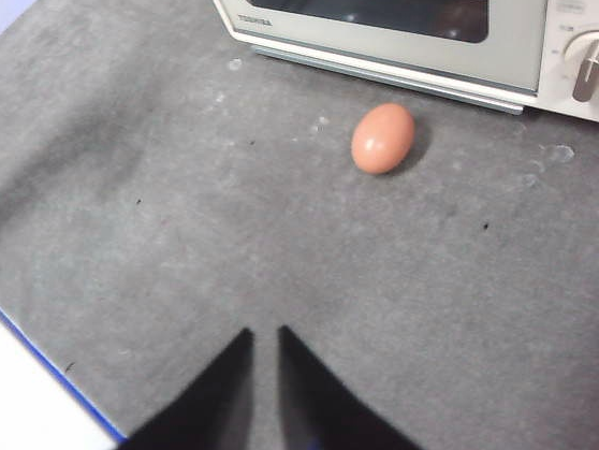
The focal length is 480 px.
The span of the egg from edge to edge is 4.3 centimetres.
